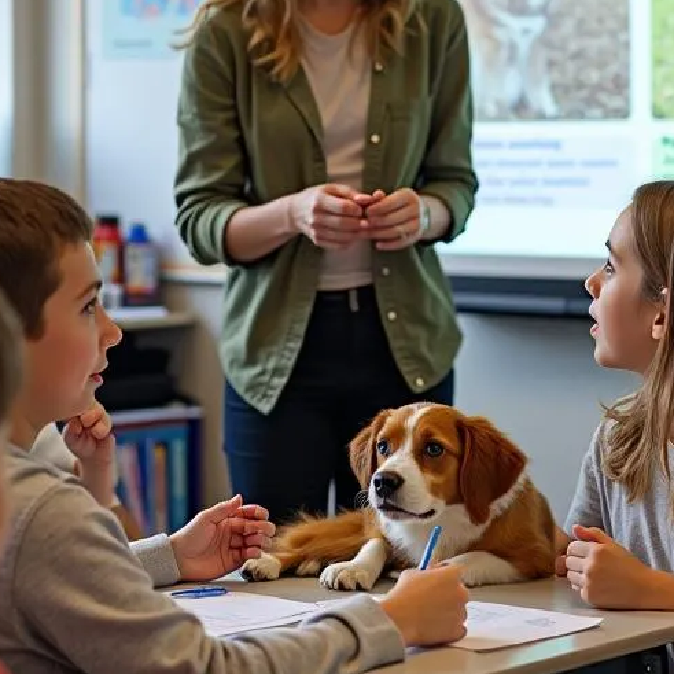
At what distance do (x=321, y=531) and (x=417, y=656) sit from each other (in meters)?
0.52

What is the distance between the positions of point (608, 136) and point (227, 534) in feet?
6.12

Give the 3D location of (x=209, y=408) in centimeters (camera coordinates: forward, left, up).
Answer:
(488, 32, -18)

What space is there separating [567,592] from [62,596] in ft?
2.73

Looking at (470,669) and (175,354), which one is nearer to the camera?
(470,669)

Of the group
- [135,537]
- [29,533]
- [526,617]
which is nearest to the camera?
[29,533]

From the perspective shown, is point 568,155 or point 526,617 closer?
point 526,617

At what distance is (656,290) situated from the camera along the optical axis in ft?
8.05

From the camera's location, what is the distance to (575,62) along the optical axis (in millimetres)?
4086

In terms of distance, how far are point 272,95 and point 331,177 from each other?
0.17m

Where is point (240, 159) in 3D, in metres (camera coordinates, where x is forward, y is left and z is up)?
(3.24, 0.16, 0.29)

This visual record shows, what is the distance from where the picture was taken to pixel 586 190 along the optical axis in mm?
4064

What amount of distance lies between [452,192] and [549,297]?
94cm

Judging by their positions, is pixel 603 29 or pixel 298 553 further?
pixel 603 29

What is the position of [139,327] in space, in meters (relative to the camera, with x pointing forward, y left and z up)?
(4.82, 0.48, 0.02)

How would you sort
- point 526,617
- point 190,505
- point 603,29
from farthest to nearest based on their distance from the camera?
point 190,505 > point 603,29 > point 526,617

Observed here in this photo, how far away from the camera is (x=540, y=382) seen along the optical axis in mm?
4222

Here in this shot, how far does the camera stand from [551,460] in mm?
4216

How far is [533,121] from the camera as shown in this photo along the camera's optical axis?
416 cm

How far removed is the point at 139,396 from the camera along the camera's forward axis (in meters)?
4.77

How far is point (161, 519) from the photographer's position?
4739 millimetres

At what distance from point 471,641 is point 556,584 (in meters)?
0.40

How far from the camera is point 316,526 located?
8.22ft
